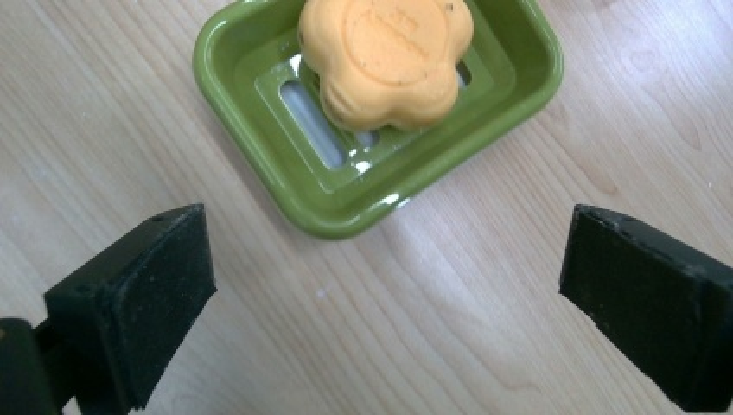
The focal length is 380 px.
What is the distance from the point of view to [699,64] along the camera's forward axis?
20.7 centimetres

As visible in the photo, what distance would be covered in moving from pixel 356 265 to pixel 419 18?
0.341 feet

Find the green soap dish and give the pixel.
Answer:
(286, 185)

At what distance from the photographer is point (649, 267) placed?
0.067m

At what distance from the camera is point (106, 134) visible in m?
0.155

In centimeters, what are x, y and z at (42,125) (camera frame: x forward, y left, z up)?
(15.1, 13.1, 3.3)

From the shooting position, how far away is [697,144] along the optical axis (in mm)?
204

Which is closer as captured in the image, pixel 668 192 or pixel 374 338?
pixel 374 338

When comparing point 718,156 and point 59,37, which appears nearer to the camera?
point 59,37

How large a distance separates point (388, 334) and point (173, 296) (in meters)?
0.120

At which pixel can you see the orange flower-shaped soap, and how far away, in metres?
(386, 56), 0.128 metres

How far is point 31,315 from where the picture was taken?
0.151 meters

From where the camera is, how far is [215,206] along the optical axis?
0.534 feet

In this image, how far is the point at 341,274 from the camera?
17.1 centimetres

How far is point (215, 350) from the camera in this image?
0.162m

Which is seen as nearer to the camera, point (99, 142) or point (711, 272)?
point (711, 272)

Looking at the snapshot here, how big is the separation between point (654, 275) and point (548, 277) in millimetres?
130

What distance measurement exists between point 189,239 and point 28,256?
0.125m

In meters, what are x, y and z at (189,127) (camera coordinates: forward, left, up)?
(0.161, 0.076, 0.034)
